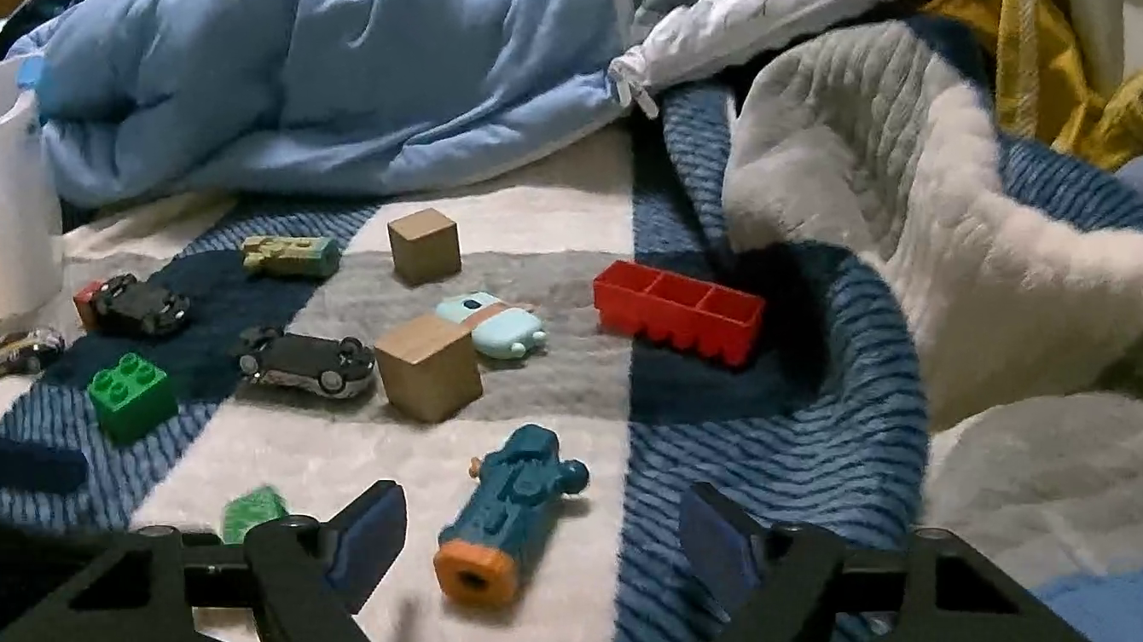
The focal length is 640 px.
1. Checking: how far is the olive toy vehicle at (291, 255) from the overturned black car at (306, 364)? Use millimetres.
~116 millimetres
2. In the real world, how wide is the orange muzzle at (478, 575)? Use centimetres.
~2.3 centimetres
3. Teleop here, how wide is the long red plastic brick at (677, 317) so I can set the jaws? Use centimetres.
~3.2 centimetres
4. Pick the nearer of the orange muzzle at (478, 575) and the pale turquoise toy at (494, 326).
the orange muzzle
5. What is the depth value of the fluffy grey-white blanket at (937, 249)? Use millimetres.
~179 millimetres
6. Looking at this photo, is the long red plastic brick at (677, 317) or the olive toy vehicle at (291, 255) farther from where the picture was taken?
the olive toy vehicle
